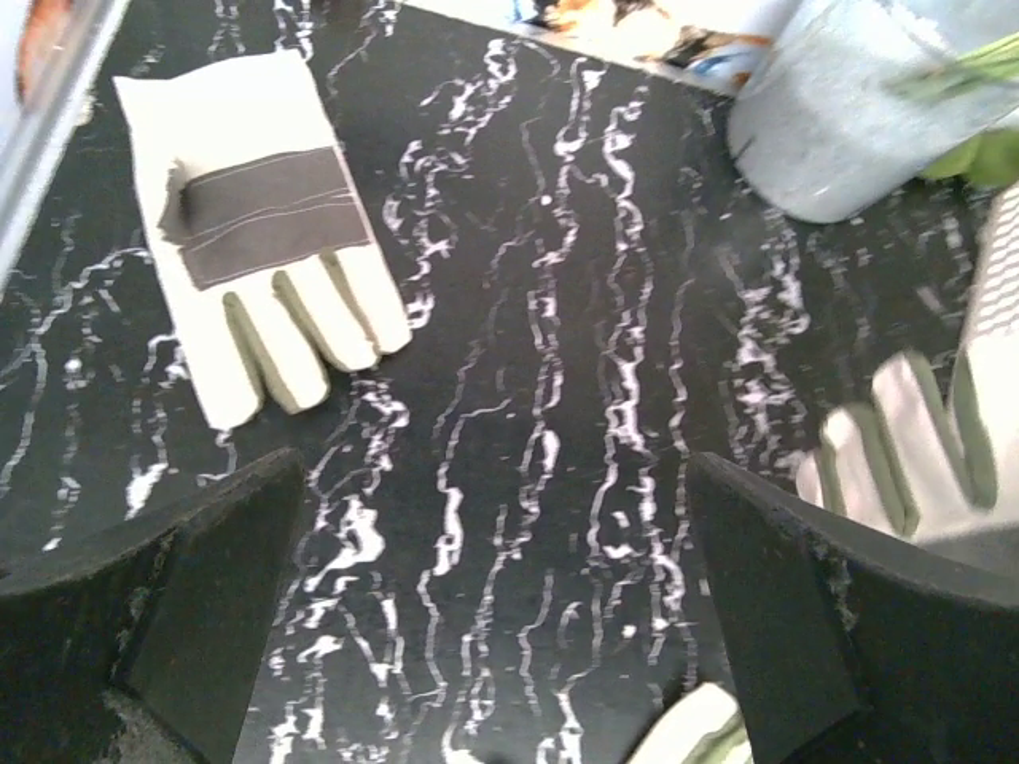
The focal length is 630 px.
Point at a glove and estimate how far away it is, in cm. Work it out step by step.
Position in the image: (271, 266)
Opposite edges: (155, 262), (358, 195)
Span in the image = √((358 − 155)² + (262 − 195)²) = 214 px
Actual span ≈ 13.4 cm
Depth = focal length × actual span / span in the image = 630 × 13.4 / 214 = 39.4 cm
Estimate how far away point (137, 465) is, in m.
0.35
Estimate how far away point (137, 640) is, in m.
0.08
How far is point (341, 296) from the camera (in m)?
0.40
